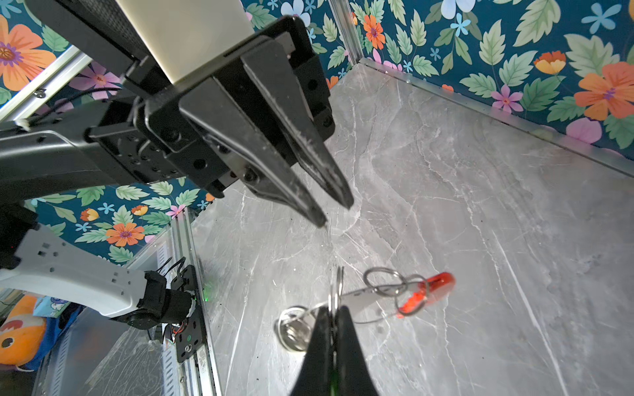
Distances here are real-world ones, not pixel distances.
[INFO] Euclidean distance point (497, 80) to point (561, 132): 13.7 cm
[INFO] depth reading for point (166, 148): 12.0 cm
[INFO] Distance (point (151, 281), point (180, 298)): 7.6 cm
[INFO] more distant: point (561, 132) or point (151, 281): point (151, 281)
